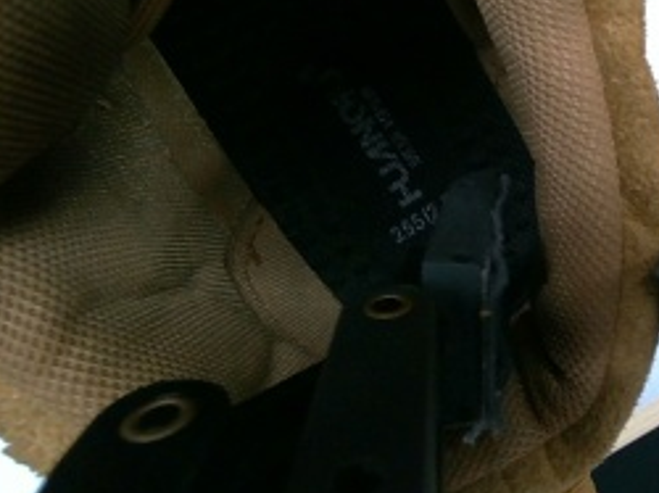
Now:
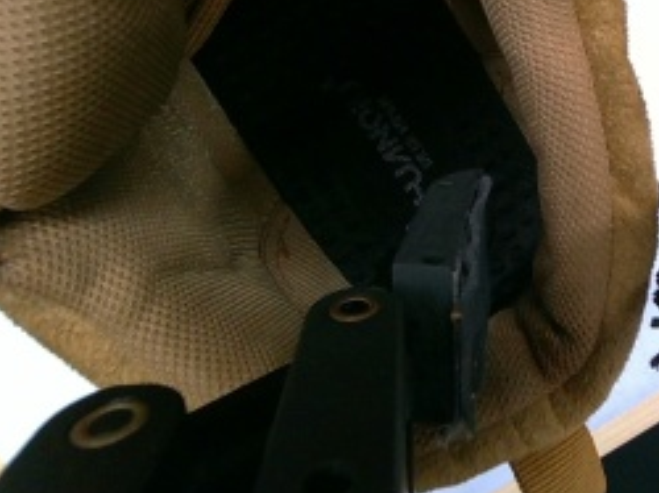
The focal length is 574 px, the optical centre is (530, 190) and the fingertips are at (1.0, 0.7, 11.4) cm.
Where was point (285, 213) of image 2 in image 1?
[258, 214]
